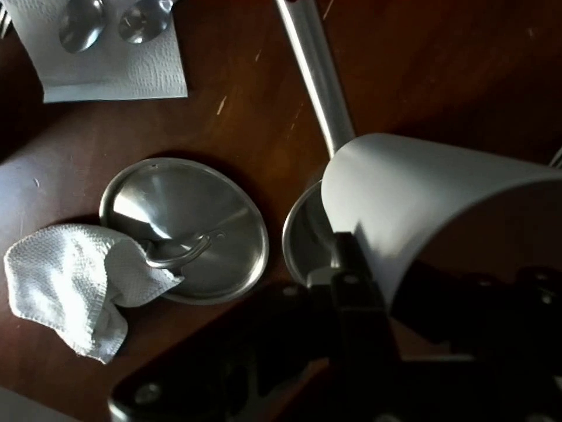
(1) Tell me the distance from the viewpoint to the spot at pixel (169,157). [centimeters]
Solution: 43.6 centimeters
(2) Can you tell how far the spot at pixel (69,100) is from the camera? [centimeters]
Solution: 41.6 centimeters
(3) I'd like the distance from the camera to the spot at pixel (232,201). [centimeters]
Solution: 45.3 centimeters
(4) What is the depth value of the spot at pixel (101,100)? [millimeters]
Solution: 415 millimeters
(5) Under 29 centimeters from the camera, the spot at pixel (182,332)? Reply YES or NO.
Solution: NO
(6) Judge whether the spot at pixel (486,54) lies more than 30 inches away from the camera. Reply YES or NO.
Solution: NO
